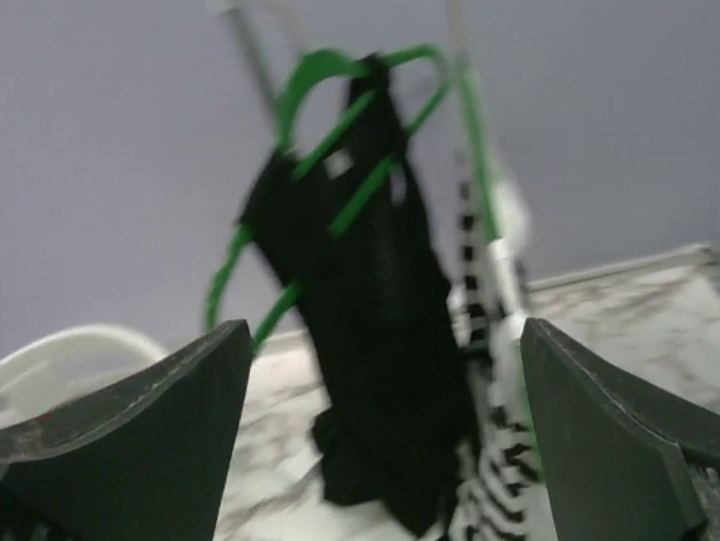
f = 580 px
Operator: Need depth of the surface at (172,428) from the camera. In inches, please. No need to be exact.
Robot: 4 in
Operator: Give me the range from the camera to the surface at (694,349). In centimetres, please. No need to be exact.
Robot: 68 cm
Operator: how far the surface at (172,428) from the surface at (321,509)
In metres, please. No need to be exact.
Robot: 0.63 m
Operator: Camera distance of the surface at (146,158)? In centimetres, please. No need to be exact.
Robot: 71 cm
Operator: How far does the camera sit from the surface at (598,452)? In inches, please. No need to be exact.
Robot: 4 in
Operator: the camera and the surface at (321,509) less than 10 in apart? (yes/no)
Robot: no
